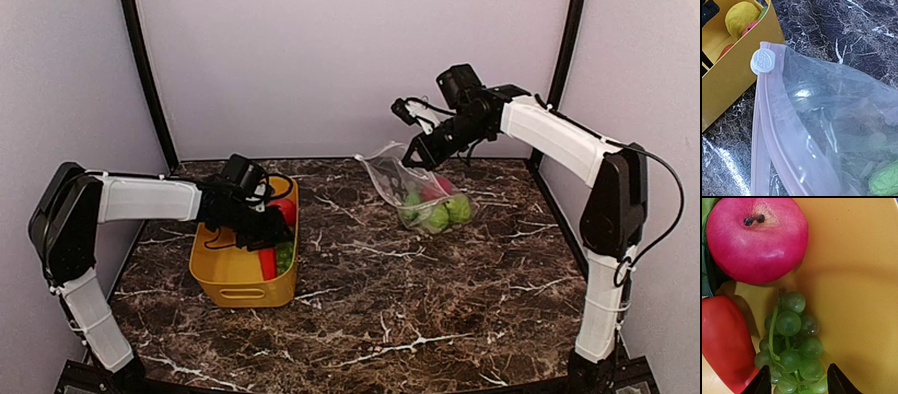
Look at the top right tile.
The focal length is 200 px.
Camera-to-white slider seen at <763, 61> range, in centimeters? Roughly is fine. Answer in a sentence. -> The white slider seen at <763, 61> is at a depth of 12 centimetres.
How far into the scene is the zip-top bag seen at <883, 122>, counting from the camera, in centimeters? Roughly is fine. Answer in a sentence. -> Measured from the camera, the zip-top bag seen at <883, 122> is 28 centimetres away.
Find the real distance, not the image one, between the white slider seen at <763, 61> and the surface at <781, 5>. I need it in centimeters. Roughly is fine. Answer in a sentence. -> The distance of the white slider seen at <763, 61> from the surface at <781, 5> is about 36 centimetres.
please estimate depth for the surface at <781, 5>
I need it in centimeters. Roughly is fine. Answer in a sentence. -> From the viewpoint of this photo, the surface at <781, 5> is 43 centimetres away.
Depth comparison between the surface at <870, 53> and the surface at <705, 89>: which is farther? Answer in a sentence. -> In this photo, of the surface at <870, 53> and the surface at <705, 89>, the more distant one is the surface at <870, 53>.
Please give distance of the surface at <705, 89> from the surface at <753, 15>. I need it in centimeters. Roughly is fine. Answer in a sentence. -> The estimated distance from the surface at <753, 15> to the surface at <705, 89> is 18 centimetres.
